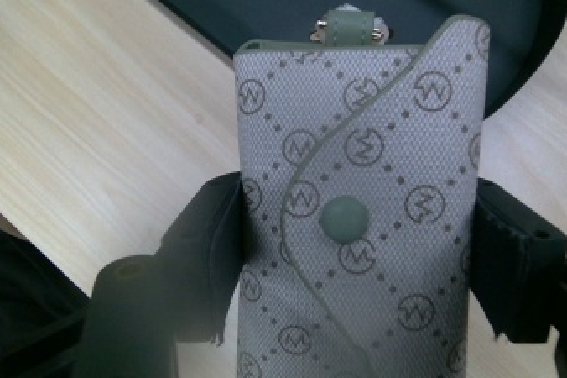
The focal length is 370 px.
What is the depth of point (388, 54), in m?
0.075
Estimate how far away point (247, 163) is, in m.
0.085
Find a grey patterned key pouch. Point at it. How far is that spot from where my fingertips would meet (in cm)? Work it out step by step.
Where the fingertips would meet: pixel (341, 197), depth ~ 11.2 cm
Grey patterned key pouch: pixel (361, 113), depth ~ 7.6 cm
Ahead = object depth - fingertip depth = 7.6 - 11.2 = -3.6 cm
Right of the fingertips ~ 0.1 cm
Down from the fingertips ~ -2.0 cm
Straight-line distance = sqrt(ahead**2 + right**2 + down**2) = sqrt((-3.6)**2 + 0.1**2 + (-2.0)**2) = 4.1 cm
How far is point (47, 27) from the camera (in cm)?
24.2
